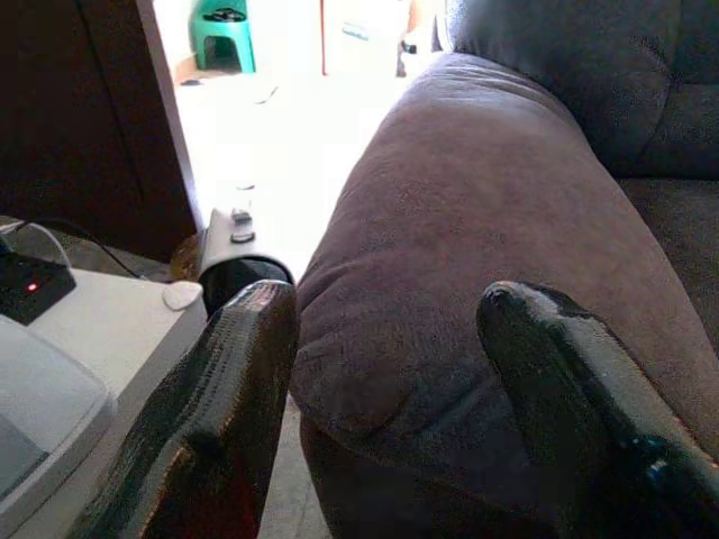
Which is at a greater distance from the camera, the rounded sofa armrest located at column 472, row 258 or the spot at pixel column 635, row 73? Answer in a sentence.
Of the two, the rounded sofa armrest located at column 472, row 258 and the spot at pixel column 635, row 73, the farther is the spot at pixel column 635, row 73.
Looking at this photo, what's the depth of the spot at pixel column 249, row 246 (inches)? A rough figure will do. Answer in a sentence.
The spot at pixel column 249, row 246 has a depth from the camera of 32 inches.
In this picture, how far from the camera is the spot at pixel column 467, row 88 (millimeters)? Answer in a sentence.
The camera sees the spot at pixel column 467, row 88 at a depth of 495 millimeters.
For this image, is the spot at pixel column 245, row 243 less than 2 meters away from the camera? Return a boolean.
true
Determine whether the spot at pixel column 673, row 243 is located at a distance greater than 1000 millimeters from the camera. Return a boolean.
false
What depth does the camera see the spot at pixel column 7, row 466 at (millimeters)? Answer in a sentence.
The distance between the lens and the spot at pixel column 7, row 466 is 337 millimeters.
